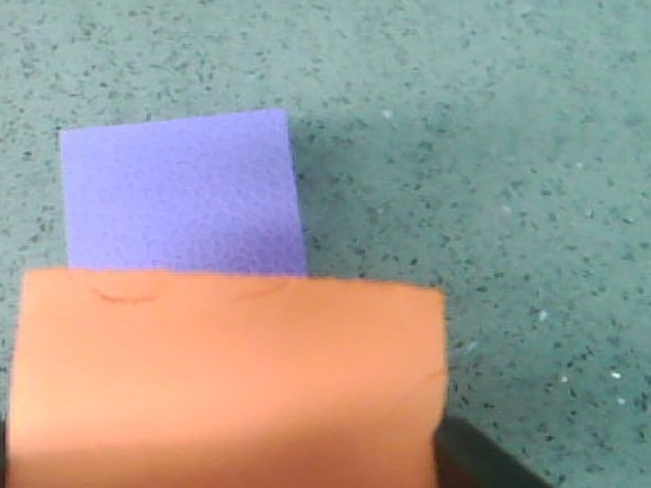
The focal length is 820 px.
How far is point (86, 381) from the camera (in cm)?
11.0
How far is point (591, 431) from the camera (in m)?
0.256
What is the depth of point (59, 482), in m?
0.106
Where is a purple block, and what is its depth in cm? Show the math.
Location: (192, 194)
Opposite edges: (66, 206), (294, 191)
Size in pixels = √((294 − 66)² + (206 − 191)²) = 228 px
Actual size ≈ 6.1 cm
Distance = focal length × actual size / size in pixels = 820 × 6.1 / 228 = 21.9 cm
